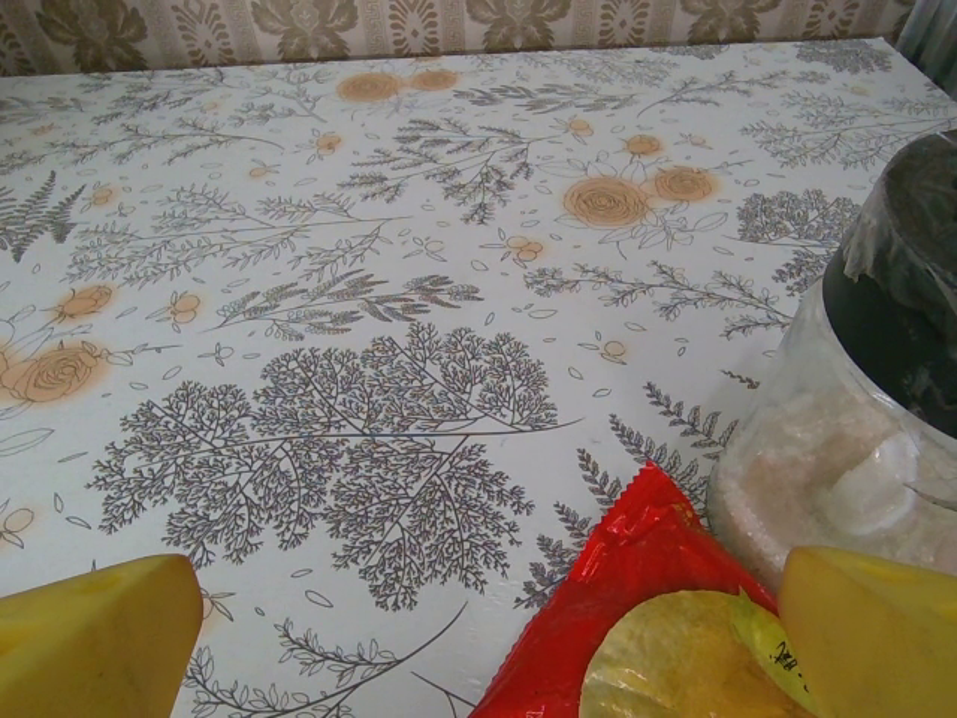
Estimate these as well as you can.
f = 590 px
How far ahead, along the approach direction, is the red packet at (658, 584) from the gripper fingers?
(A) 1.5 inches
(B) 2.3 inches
(A)
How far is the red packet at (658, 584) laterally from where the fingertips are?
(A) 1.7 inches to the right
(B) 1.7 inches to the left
(A)
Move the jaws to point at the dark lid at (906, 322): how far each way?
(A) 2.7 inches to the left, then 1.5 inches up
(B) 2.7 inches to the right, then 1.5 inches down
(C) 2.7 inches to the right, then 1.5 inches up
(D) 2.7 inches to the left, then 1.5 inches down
(C)
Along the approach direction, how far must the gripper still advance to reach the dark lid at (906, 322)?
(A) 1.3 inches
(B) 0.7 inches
(B)
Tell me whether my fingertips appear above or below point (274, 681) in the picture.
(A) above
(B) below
(A)
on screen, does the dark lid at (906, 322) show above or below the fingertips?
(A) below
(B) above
(B)
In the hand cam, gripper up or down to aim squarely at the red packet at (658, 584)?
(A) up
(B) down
(B)
